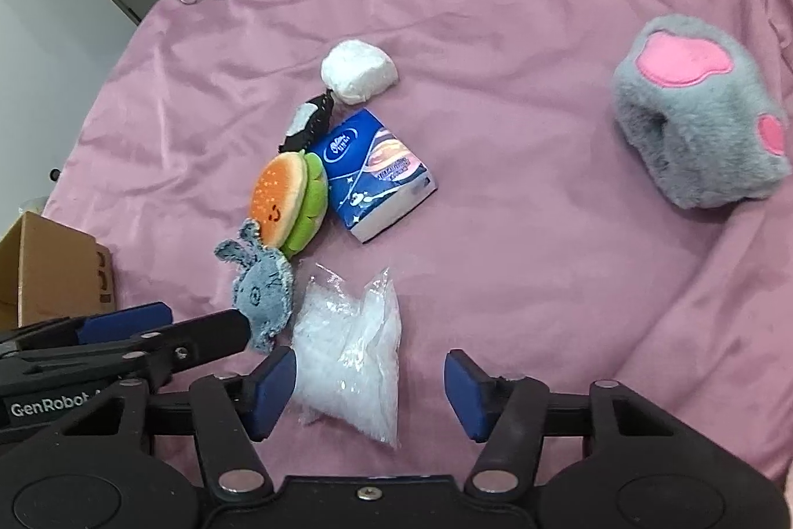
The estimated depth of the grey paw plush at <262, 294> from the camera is 21.9 centimeters.
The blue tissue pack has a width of 5.2 centimeters.
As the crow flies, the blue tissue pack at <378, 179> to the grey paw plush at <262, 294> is 8.5 centimeters.
